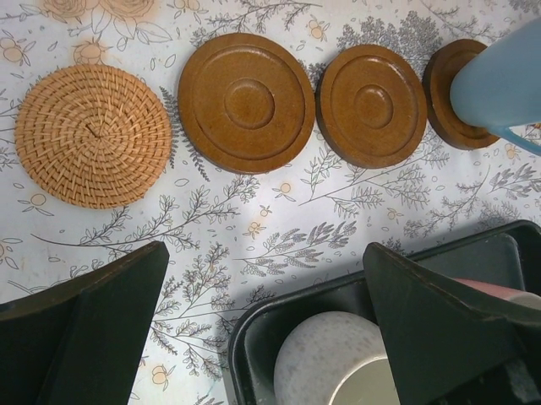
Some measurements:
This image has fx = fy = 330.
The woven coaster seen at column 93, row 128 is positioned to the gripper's left.
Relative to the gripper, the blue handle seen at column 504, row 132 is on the right.
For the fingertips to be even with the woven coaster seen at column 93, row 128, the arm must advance 10.3 cm.
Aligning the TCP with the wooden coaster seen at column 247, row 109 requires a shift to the left.
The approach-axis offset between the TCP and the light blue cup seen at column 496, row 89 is 16.5 cm.
